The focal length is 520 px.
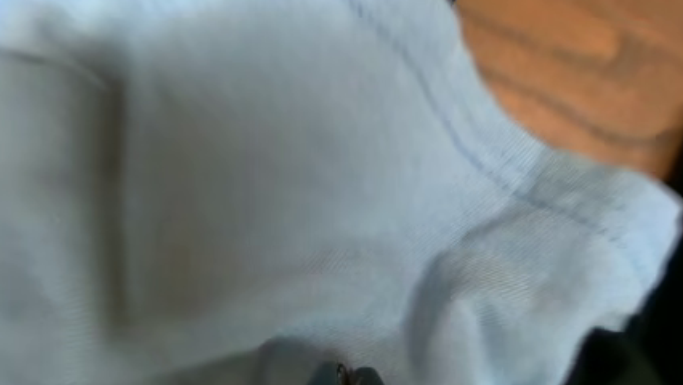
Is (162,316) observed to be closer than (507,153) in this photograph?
Yes

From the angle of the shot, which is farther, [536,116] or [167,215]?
[536,116]

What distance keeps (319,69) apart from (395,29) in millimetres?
20

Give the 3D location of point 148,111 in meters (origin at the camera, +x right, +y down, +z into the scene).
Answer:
(-0.038, -0.016, 0.103)

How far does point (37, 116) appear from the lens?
99mm

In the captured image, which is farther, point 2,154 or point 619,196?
point 619,196

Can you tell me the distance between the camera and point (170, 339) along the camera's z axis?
0.101 m

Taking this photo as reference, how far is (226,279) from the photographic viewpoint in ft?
0.342

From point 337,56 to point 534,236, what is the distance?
6.0cm

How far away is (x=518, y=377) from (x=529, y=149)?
5.3cm

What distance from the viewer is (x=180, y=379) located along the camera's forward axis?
0.337 feet

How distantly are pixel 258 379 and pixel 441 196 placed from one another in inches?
2.23

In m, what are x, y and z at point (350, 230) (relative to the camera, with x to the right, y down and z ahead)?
(0.002, 0.008, 0.114)

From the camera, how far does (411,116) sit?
0.388 feet

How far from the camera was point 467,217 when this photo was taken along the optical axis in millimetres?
121

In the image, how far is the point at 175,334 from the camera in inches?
3.99

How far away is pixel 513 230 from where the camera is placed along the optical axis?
12.0cm

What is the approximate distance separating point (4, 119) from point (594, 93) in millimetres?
132

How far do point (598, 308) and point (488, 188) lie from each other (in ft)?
0.117

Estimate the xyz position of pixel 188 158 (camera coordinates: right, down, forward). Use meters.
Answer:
(-0.030, -0.007, 0.104)

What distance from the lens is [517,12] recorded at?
131mm
